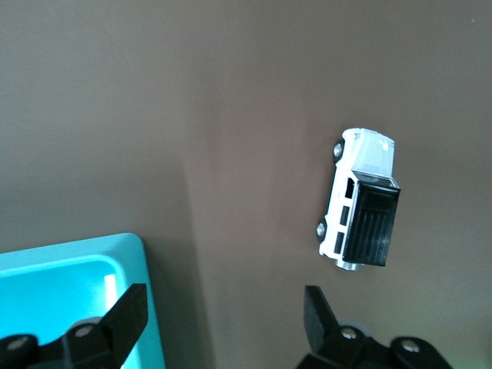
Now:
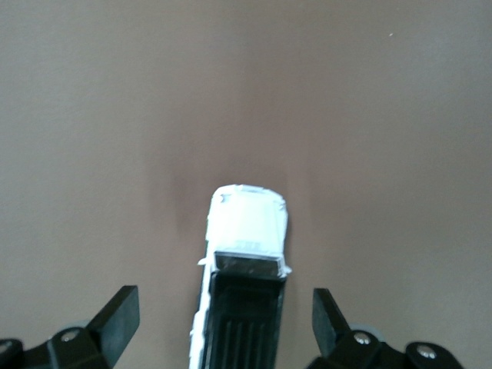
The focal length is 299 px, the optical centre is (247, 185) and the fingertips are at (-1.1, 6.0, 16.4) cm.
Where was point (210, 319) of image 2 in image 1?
[355, 210]
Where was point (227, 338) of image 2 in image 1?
[364, 222]
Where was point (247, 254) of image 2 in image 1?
[370, 174]
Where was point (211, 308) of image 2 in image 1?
[356, 203]
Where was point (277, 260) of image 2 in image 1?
[390, 179]
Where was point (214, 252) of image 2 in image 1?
[351, 170]
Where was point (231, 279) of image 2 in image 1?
[368, 187]
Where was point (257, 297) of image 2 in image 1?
[384, 199]
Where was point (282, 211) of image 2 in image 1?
[393, 147]
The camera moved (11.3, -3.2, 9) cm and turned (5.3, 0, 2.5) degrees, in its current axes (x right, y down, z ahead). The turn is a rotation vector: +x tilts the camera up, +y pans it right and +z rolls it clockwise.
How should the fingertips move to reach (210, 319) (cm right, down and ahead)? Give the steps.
In image 1: (355, 210)
Lens distortion: small
Without the rotation = (355, 210) rotated by (-5.3, 0, -2.5) degrees = (358, 233)
Parallax in x = 358 - 210 = 148 px
Pixels from centre = 358 - 247 = 111 px
Depth = (focal length × move right - pixels from centre × move ahead) / parallax = (299 × 11.3 - 111 × 9) / 148 = (3378.7 - 999) / 148 = 2379.7 / 148 = 16.1 cm
Right of the camera = (x - centre x) × depth / focal length = (210 - 247) × 16.1 / 299 = -2.0 cm
Down from the camera = (y - centre y) × depth / focal length = (319 - 185) × 16.1 / 299 = 7.2 cm
Offset = (right, down, depth) - fingertips = (-2.0, 7.2, 16.1) - (-1.1, 6.0, 16.4) = (-0.9, 1.2, -0.3) cm
If I closed now, would that point be between the fingertips? maybe
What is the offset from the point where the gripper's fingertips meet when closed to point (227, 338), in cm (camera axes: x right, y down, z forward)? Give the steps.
In image 1: (364, 222)
Lens distortion: small
Without the rotation = (364, 222) rotated by (-5.3, 0, -2.5) degrees = (368, 245)
Parallax in x = 368 - 227 = 141 px
Pixels from centre = 368 - 247 = 121 px
Depth = (focal length × move right - pixels from centre × move ahead) / parallax = (299 × 11.3 - 121 × 9) / 141 = (3378.7 - 1089) / 141 = 2289.7 / 141 = 16.2 cm
Right of the camera = (x - centre x) × depth / focal length = (227 - 247) × 16.2 / 299 = -1.1 cm
Down from the camera = (y - centre y) × depth / focal length = (338 - 185) × 16.2 / 299 = 8.3 cm
Offset = (right, down, depth) - fingertips = (-1.1, 8.3, 16.2) - (-1.1, 6.0, 16.4) = (0.0, 2.3, -0.2) cm
If I closed now, would that point be between the fingertips? no
